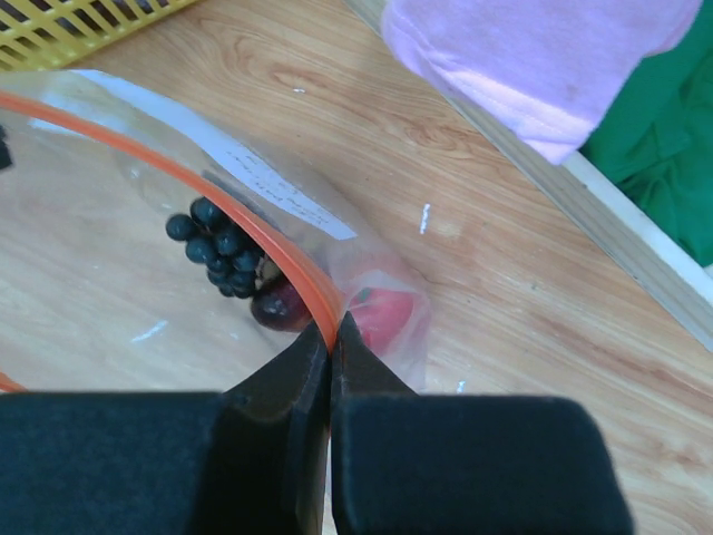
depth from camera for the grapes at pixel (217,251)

Approx. 10.8 inches

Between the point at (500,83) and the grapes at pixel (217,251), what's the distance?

Approx. 7.5 inches

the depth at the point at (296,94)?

Approx. 14.9 inches

